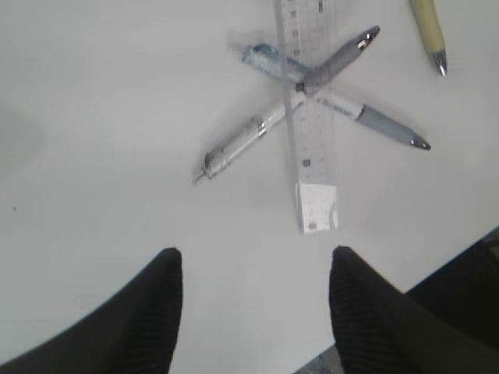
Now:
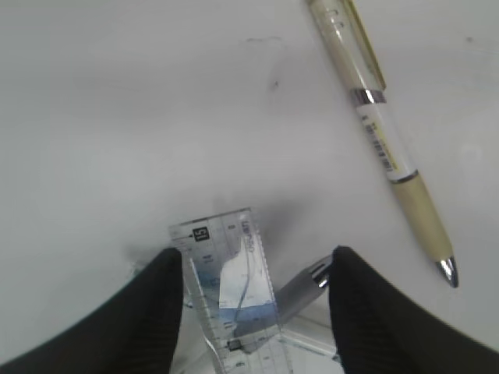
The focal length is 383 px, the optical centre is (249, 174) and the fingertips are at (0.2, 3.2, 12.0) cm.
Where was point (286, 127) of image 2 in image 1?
out of view
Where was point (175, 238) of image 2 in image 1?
out of view
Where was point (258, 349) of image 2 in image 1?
[313, 95]
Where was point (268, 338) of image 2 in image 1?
[321, 86]
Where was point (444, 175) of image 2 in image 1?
out of view
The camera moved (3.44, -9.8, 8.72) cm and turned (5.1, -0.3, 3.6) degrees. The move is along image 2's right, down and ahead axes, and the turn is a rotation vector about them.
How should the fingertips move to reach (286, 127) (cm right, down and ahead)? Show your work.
Match in image 1: out of view, so can't triangulate
Depth ≈ 15.7 cm
Right of the camera = (x - centre x) · depth / focal length = (286 - 249) · 15.7 / 383 = 1.5 cm
Down from the camera = (y - centre y) · depth / focal length = (127 - 174) · 15.7 / 383 = -1.9 cm
Offset = (right, down, depth) - fingertips = (1.5, -1.9, 15.7) - (0.2, 3.2, 12.0) = (1.3, -5.1, 3.7) cm
If I closed now, would that point be between the fingertips? no
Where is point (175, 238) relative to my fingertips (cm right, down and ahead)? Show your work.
Match in image 1: out of view, so can't triangulate
Depth ≈ 12.6 cm
Right of the camera = (x - centre x) · depth / focal length = (175 - 249) · 12.6 / 383 = -2.4 cm
Down from the camera = (y - centre y) · depth / focal length = (238 - 174) · 12.6 / 383 = 2.1 cm
Offset = (right, down, depth) - fingertips = (-2.4, 2.1, 12.6) - (0.2, 3.2, 12.0) = (-2.6, -1.1, 0.6) cm
If I closed now, would that point be between the fingertips? maybe
